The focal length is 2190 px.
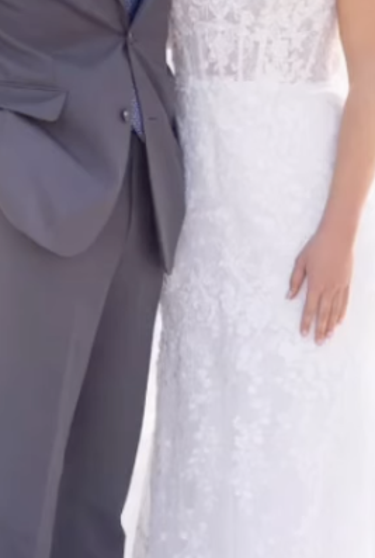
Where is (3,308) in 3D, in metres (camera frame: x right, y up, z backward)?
(-0.31, -0.05, -3.72)

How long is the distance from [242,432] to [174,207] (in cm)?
45

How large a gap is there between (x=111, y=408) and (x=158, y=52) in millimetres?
650

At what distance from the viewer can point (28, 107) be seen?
3649mm

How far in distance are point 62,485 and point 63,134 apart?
71 cm

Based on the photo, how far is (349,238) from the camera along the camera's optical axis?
12.8 feet

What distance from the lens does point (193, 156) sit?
397 cm

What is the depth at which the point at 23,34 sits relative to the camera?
12.0 feet

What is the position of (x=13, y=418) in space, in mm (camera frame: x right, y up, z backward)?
(-299, -238, -3756)

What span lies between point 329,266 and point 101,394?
47 centimetres

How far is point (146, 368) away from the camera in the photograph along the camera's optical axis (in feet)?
13.0

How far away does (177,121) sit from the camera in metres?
3.97

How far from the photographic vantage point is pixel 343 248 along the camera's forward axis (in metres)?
3.89

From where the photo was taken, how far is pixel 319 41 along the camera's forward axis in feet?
12.9

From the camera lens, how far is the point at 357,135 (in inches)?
152

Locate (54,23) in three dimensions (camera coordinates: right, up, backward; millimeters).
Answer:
(-224, 429, -3660)

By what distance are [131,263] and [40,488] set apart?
16.6 inches
